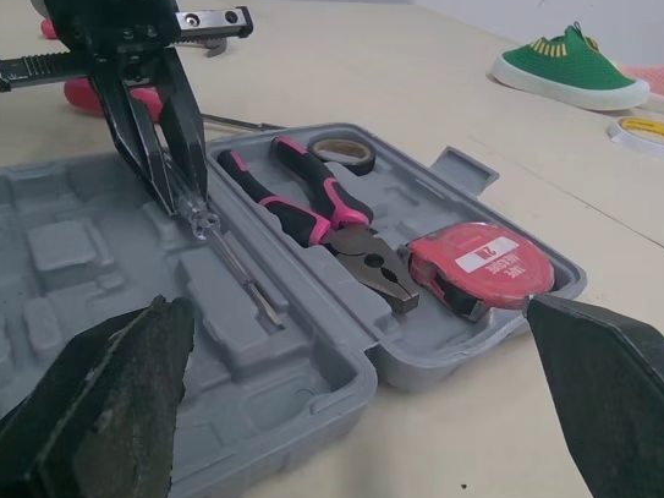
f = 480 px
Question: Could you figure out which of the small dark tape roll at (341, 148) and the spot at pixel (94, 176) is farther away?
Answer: small dark tape roll at (341, 148)

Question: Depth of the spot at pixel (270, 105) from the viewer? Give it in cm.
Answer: 40.0

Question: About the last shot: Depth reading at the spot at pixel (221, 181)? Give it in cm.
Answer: 25.4

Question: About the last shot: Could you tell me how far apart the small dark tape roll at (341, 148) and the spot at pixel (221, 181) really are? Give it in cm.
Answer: 9.7

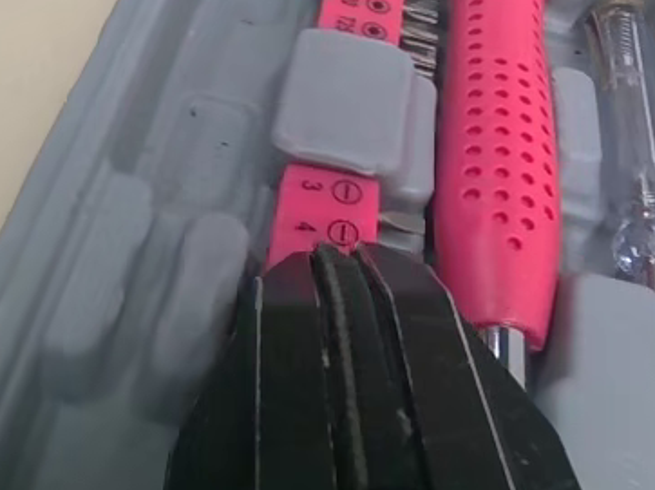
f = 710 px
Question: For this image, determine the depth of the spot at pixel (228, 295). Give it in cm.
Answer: 10.1

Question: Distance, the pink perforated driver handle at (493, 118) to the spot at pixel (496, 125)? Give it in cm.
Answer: 0.2

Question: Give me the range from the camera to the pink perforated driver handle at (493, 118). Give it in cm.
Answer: 12.4

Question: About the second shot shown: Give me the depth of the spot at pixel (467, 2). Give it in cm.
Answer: 14.2

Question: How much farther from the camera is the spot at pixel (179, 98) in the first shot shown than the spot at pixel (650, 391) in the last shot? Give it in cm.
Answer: 13.3

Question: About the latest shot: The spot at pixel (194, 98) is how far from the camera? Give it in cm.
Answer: 13.2

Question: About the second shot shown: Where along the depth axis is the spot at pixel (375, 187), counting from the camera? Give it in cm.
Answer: 11.6

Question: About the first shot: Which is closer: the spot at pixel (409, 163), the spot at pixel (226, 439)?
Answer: spot at pixel (226, 439)

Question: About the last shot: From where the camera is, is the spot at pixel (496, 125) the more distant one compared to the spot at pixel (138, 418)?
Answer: yes

